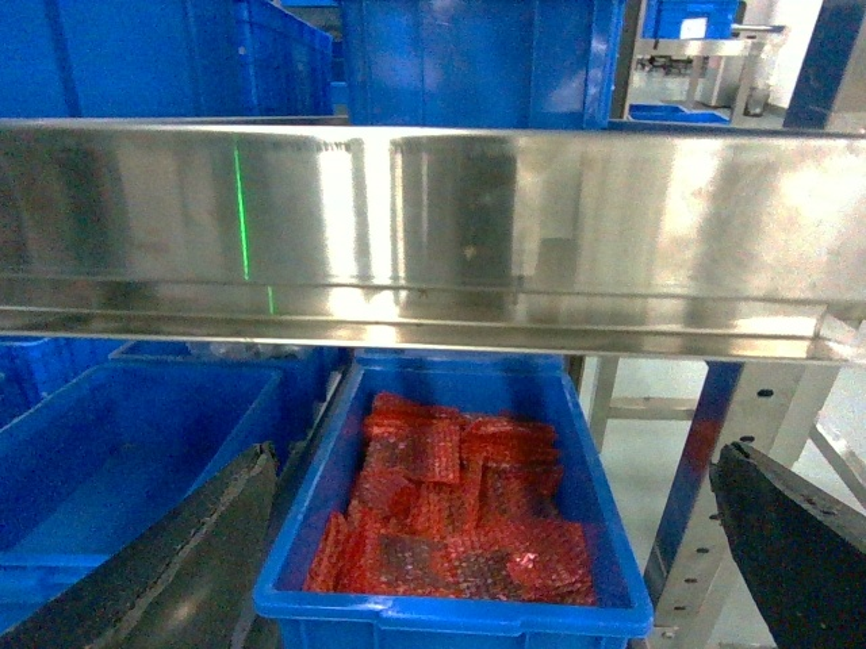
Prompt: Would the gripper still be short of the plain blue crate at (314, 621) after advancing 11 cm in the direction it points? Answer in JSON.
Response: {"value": true}

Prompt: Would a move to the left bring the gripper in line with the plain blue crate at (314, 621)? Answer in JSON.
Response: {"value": true}

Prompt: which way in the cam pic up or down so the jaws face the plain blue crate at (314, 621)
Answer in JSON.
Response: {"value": "down"}

